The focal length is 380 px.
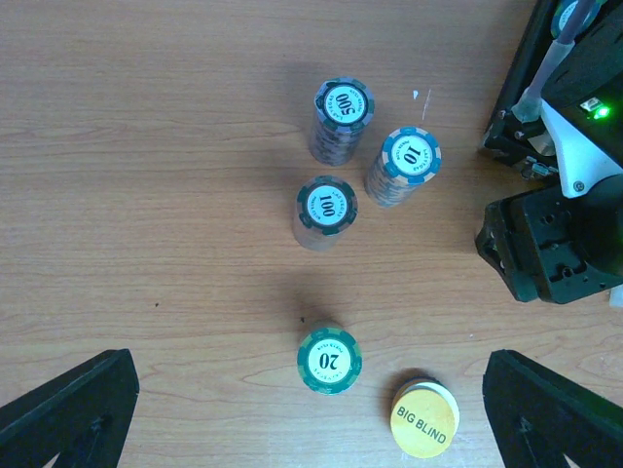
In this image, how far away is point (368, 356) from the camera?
29.9 centimetres

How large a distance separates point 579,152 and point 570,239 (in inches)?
1.89

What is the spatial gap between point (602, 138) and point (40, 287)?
0.364m

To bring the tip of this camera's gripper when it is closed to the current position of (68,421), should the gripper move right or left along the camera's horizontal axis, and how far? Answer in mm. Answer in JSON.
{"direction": "left", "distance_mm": 45}

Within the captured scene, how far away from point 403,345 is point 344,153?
0.517 feet

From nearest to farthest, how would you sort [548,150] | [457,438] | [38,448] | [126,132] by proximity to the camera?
[38,448], [548,150], [457,438], [126,132]

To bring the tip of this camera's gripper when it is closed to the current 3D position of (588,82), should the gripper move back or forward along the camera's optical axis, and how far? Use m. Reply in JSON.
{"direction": "forward", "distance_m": 0.041}

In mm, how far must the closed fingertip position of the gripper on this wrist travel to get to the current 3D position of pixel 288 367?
211

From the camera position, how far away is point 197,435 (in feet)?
0.933

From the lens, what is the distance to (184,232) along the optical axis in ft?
1.003

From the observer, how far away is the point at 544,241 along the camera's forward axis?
21.2 cm

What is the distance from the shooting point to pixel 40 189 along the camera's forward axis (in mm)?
305

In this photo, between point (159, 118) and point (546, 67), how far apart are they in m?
0.282

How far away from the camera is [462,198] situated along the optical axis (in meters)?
0.321

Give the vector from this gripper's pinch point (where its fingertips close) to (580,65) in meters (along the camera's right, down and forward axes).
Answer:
(0.104, -0.100, 0.049)

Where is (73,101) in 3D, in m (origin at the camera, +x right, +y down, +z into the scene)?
(-0.197, -0.113, 0.317)

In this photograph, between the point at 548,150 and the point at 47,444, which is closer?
the point at 47,444

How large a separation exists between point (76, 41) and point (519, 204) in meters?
0.371

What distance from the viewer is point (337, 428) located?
290mm

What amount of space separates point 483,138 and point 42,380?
0.405 metres

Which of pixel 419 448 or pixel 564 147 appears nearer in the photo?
pixel 564 147

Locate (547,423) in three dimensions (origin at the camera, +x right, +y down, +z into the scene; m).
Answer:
(0.045, 0.035, 0.071)

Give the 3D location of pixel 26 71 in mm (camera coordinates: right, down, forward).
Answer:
(-238, -139, 319)

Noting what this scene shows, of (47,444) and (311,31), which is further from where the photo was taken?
(311,31)

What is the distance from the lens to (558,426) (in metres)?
0.068

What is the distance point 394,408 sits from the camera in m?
0.276

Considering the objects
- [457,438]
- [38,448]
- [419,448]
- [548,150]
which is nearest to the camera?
[38,448]
